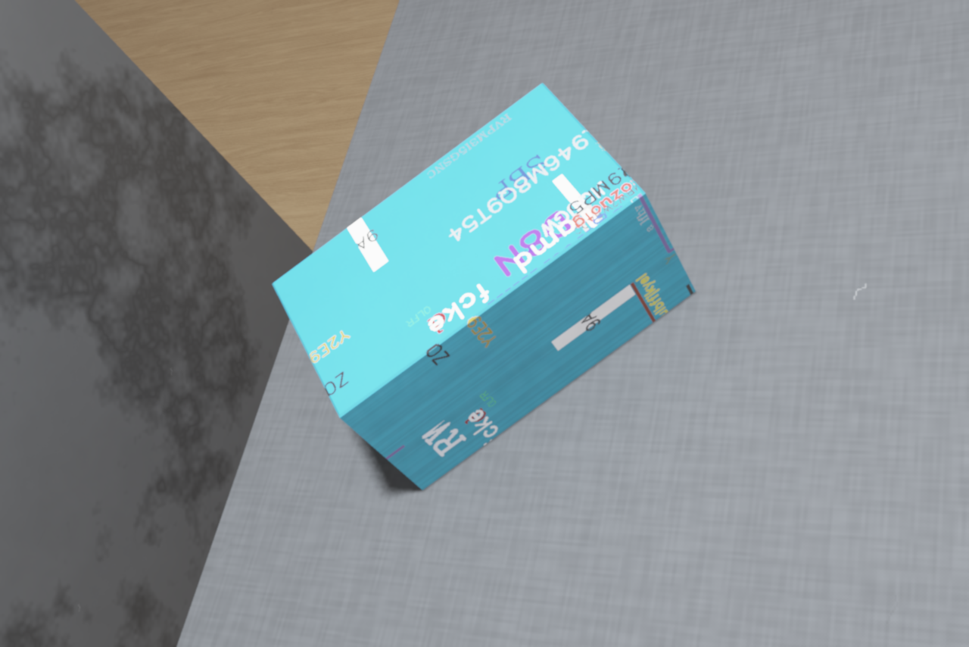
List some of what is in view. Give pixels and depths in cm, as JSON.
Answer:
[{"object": "box", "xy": [482, 288], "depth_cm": 40.8}]

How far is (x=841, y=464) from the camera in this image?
1.279 ft

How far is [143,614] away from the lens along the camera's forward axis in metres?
0.831

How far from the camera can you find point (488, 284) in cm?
40.8

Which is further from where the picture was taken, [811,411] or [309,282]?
[309,282]

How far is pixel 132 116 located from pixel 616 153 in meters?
0.459

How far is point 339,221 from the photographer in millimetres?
559

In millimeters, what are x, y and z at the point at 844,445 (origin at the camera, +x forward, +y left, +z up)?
(393, -124, -42)

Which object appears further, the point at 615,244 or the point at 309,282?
the point at 309,282

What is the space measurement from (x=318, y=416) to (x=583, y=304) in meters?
0.141

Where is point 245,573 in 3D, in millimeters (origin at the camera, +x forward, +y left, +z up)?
(472, 99, -103)

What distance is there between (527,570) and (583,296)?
0.337ft

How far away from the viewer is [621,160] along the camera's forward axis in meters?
0.502

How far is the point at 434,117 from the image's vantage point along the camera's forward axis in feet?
1.866

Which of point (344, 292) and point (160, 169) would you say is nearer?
point (344, 292)

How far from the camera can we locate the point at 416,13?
2.030 feet

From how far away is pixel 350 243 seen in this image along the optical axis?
44.9 centimetres

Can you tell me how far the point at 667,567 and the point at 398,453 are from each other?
4.29 inches
